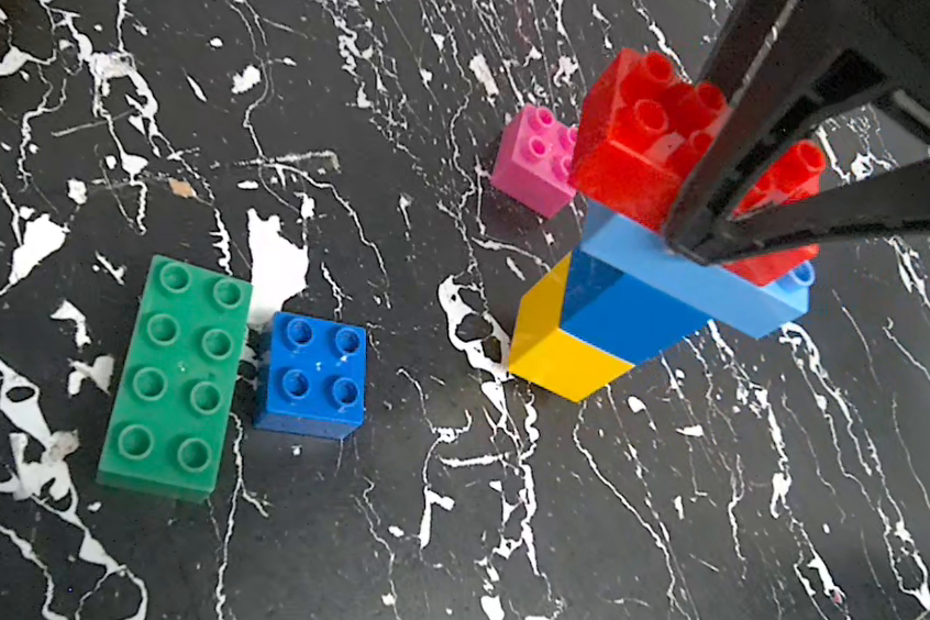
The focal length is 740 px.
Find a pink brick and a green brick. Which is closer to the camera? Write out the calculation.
Pink brick: pixel (530, 175), depth: about 30.1 cm
Green brick: pixel (164, 450), depth: about 20.5 cm
Depths: 20.5 < 30.1
Closer: green brick
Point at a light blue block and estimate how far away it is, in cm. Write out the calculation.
Pixel: (750, 307)
Edge pixels: (580, 243), (808, 307)
Size in pixels = sqrt((808 - 580)^2 + (307 - 243)^2) = 237 px
Actual size: about 6.4 cm
Distance = focal length * actual size / size in pixels = 740 * 6.4 / 237 = 20.0 cm
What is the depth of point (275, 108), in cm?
28.0
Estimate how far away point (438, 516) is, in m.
0.26
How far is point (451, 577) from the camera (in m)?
0.25
